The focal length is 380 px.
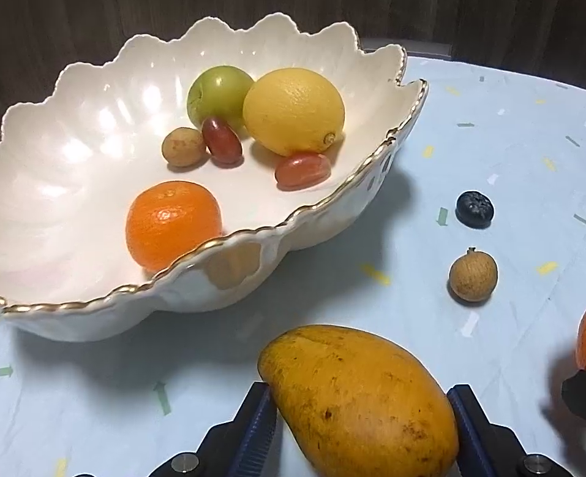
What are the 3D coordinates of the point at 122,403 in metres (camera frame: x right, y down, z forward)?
(-0.075, 0.065, 0.136)

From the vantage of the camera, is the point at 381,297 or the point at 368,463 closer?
the point at 368,463

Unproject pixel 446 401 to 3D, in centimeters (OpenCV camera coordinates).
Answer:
(4.2, 4.5, 9.1)

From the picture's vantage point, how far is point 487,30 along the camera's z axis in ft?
1.735

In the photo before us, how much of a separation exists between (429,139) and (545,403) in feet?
0.627

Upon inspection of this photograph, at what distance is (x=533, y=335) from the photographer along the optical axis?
0.139m

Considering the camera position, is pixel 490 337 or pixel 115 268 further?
pixel 115 268

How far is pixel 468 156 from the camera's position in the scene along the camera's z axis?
234mm

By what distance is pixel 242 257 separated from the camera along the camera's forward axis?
0.106m

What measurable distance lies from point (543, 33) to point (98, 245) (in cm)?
73.2

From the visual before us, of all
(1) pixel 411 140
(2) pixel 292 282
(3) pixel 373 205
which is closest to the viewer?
(2) pixel 292 282

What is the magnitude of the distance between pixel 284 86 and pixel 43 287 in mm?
164

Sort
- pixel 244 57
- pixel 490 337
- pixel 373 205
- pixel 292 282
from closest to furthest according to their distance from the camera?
pixel 490 337
pixel 292 282
pixel 373 205
pixel 244 57

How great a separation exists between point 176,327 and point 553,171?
26.0 centimetres

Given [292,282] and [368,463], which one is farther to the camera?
[292,282]

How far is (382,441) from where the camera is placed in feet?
0.259

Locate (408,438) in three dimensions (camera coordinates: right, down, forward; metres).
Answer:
(0.027, 0.048, 0.078)

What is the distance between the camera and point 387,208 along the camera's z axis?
20.2 centimetres

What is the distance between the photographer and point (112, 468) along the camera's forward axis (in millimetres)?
117

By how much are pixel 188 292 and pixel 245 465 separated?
52 mm

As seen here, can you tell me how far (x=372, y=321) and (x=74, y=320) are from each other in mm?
116

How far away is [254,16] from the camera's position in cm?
56.7

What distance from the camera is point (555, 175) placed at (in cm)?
21.7
